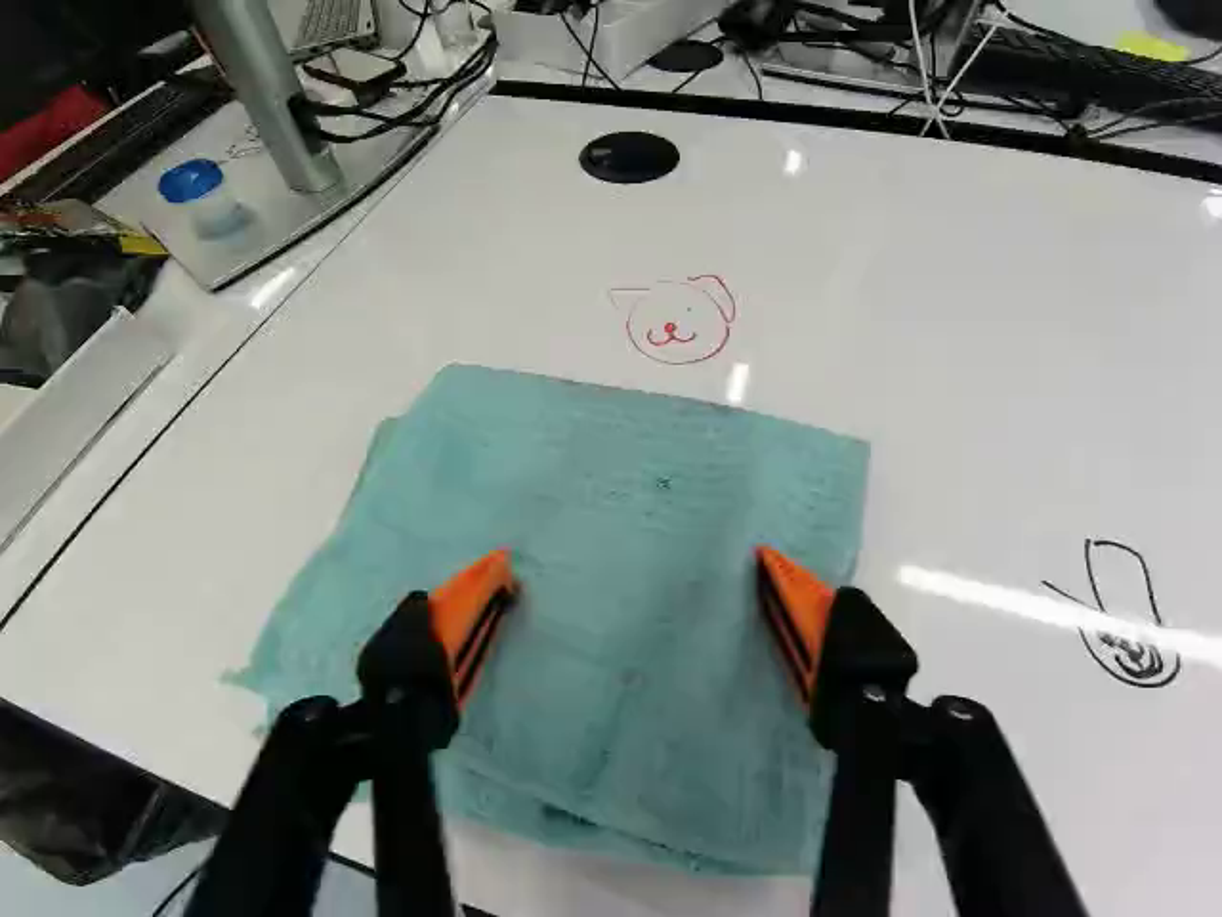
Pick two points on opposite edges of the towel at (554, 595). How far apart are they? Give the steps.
Actual span ~ 19.6 cm
Edge pixels: (513, 832), (592, 386)
Span in pixels = sqrt((592 - 513)**2 + (832 - 386)**2) = 453 px
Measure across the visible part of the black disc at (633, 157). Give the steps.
Actual span ~ 8.7 cm
Edge pixels: (579, 157), (678, 157)
Span in pixels = 678 - 579 = 99 px
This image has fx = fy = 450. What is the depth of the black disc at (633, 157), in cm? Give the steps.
Depth = focal length * actual span / span in pixels = 450 * 8.7 / 99 = 39.5 cm
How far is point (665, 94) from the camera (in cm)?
44.8
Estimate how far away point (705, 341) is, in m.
0.283
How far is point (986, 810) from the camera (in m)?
0.088
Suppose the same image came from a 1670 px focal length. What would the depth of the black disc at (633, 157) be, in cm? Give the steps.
Depth = focal length * actual span / span in pixels = 1670 * 8.7 / 99 = 146.8 cm
